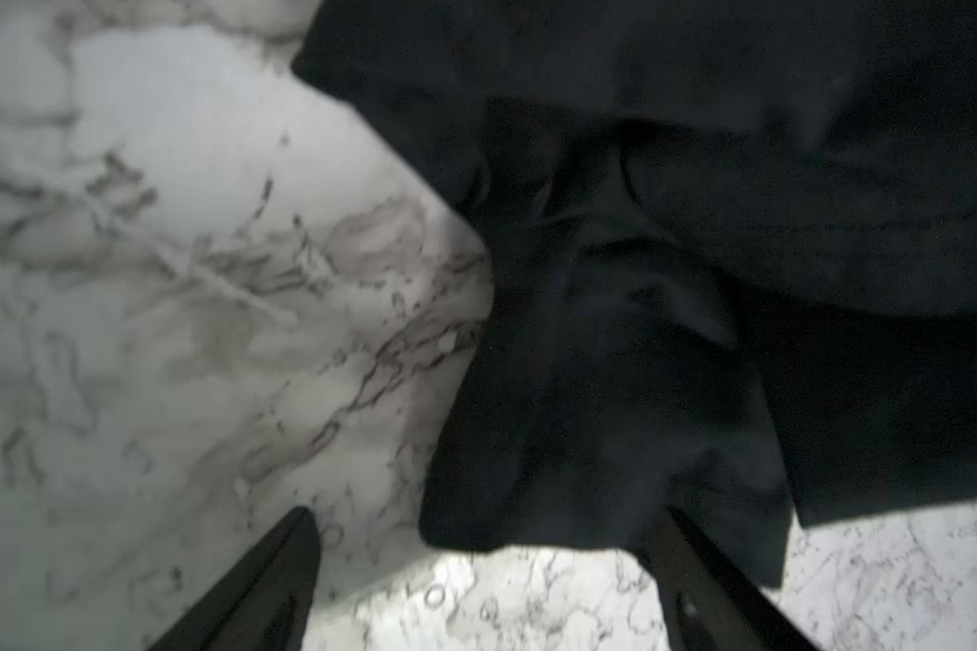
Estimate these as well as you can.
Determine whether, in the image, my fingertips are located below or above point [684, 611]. In the image, the fingertips are above point [684, 611].
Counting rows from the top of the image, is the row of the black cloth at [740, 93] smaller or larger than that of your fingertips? The row number is smaller for the black cloth at [740, 93].
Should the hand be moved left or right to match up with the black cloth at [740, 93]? Right, I think.
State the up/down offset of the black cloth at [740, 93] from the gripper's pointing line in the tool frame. Should be 3.1 inches up.
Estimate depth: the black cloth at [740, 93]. That's 3.3 inches.
